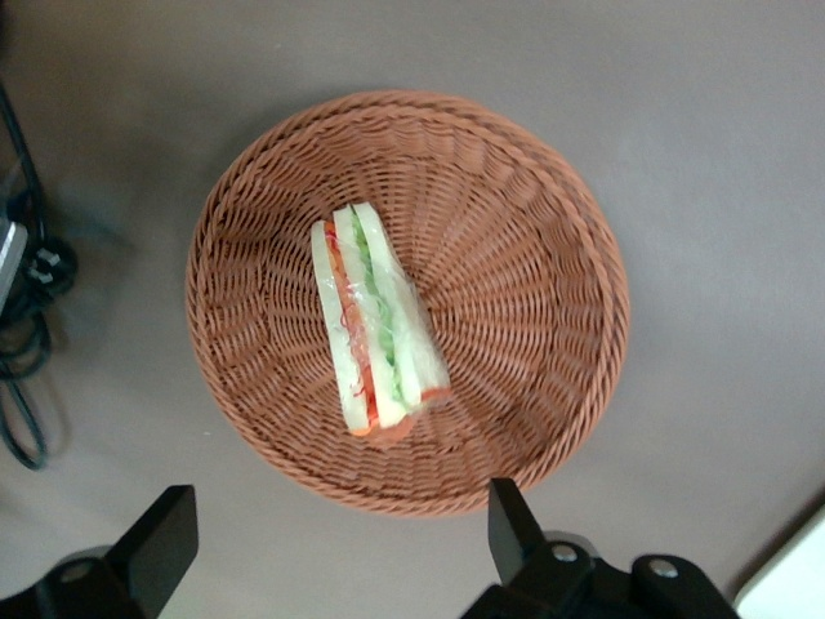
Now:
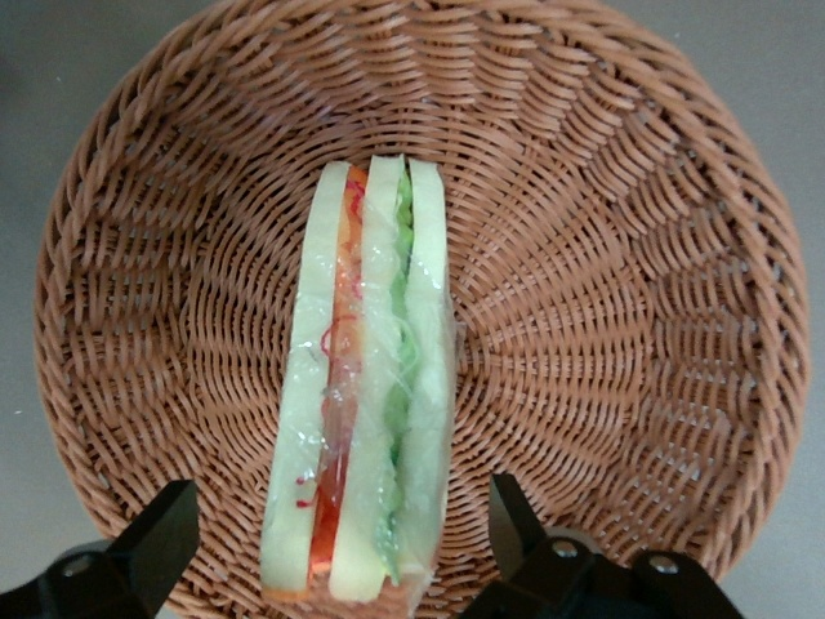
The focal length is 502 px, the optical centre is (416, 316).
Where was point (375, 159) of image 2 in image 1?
[335, 213]
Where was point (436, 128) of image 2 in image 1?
[363, 177]
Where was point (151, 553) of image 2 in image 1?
on the gripper
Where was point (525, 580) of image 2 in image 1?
on the gripper
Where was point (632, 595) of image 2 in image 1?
on the gripper
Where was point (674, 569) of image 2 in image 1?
on the gripper
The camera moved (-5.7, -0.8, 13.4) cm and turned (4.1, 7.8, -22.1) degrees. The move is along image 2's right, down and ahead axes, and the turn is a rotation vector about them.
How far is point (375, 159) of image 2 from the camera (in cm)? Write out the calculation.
Match in image 1: (335, 213)
Lens distortion: small
Corrected for the turn = (335, 213) rotated by (-4.1, -7.8, 22.1) degrees = (305, 211)
Parallax in x = 305 − 375 = -70 px
Pixels from centre = 305 − 416 = -111 px
Depth = (focal length × move right − pixels from centre × move ahead) / parallax = (502 × (-5.7) − (-111) × 13.4) / (-70) = (-2861.4 − (-1487.4)) / (-70) = -1374 / (-70) = 19.6 cm
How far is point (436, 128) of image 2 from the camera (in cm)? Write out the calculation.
Match in image 1: (363, 177)
Lens distortion: small
Corrected for the turn = (363, 177) rotated by (-4.1, -7.8, 22.1) degrees = (346, 190)
Parallax in x = 346 − 436 = -90 px
Pixels from centre = 346 − 416 = -70 px
Depth = (focal length × move right − pixels from centre × move ahead) / parallax = (502 × (-5.7) − (-70) × 13.4) / (-90) = (-2861.4 − (-938)) / (-90) = -1923.4 / (-90) = 21.4 cm
